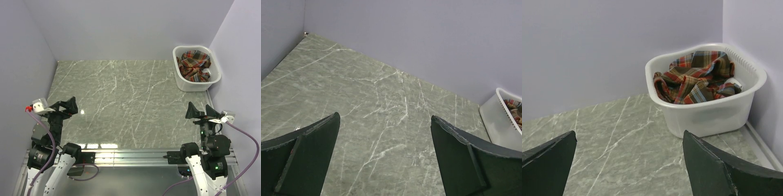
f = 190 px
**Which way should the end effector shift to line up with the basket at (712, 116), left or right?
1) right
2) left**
1) right

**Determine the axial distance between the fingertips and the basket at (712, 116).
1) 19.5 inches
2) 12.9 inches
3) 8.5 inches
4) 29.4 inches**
3) 8.5 inches

